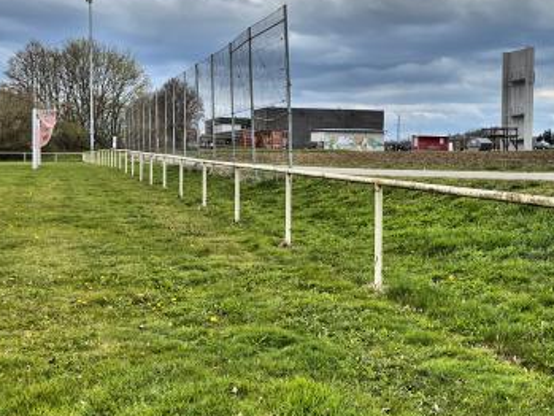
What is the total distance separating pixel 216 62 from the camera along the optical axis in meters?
20.3

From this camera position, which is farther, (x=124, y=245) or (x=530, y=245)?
(x=124, y=245)

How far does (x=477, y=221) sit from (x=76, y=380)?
584 cm

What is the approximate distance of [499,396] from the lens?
12.1 feet

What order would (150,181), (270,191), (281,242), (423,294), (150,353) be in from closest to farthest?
(150,353) < (423,294) < (281,242) < (270,191) < (150,181)

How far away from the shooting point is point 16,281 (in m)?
7.22

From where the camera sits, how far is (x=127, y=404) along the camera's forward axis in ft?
12.2

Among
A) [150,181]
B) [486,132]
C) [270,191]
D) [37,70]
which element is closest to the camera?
[270,191]

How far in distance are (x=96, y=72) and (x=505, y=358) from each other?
66.0m

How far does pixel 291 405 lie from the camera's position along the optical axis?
3573 mm

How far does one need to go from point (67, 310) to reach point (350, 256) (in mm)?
3348

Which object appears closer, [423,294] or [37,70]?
[423,294]

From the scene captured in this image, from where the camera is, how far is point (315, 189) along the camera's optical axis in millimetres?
13891

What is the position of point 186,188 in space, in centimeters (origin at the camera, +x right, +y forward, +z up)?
(-233, 1900, 53)

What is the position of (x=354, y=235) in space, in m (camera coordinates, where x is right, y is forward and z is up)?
(1.05, 9.64, -0.37)

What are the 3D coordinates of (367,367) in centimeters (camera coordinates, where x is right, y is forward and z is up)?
(54, 423, -94)

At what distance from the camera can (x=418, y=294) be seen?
6078mm

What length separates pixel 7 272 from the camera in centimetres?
773

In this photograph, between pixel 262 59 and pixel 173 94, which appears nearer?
pixel 262 59

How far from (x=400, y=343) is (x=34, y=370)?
2.25 meters

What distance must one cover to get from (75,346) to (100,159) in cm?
4187

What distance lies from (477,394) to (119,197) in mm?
14140

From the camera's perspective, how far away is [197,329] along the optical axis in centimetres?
520
